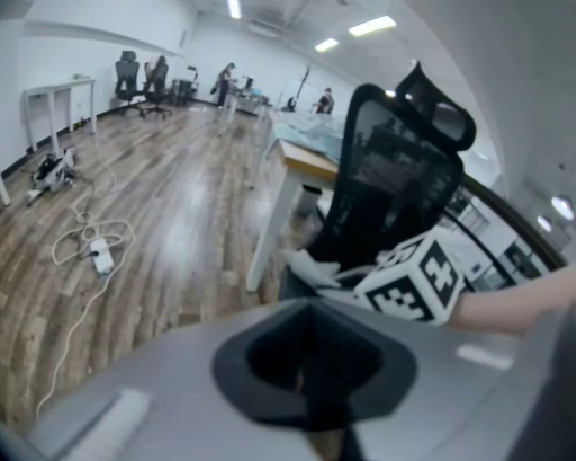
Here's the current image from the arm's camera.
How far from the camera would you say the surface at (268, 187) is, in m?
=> 1.805 m.
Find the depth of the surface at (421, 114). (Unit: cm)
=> 32.1 cm.
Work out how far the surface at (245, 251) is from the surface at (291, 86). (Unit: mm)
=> 5255 mm.
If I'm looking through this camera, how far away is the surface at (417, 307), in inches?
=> 4.6 in.
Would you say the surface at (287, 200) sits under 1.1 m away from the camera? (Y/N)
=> Y.
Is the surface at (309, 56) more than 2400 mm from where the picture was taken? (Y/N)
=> Y.
